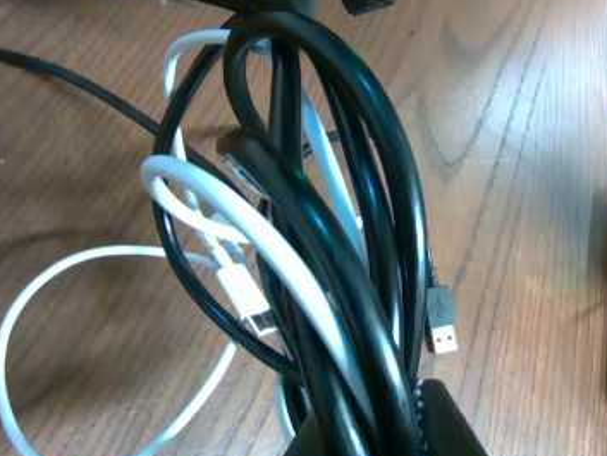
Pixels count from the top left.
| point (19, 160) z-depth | 0.22 m |
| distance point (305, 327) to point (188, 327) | 0.16 m |
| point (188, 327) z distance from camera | 0.23 m |
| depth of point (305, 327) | 0.08 m |
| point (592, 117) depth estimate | 0.43 m |
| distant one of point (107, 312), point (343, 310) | point (107, 312) |
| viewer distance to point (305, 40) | 0.09 m |
